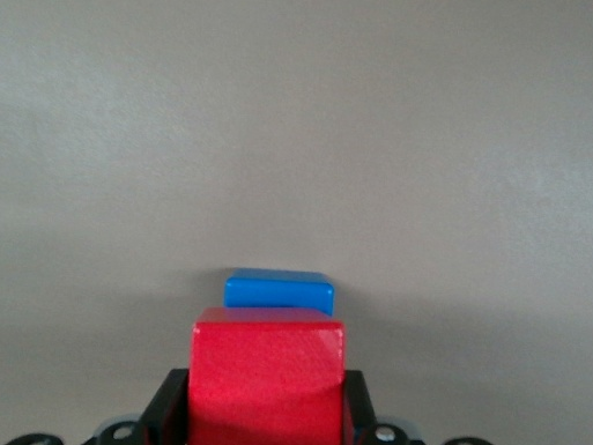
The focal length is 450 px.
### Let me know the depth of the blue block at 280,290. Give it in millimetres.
201 mm

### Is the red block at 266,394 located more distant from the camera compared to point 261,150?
no

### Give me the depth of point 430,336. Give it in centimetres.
25.2 cm

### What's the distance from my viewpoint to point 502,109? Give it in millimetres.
252 mm

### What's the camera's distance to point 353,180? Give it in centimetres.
24.9 cm

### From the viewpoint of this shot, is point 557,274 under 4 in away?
no

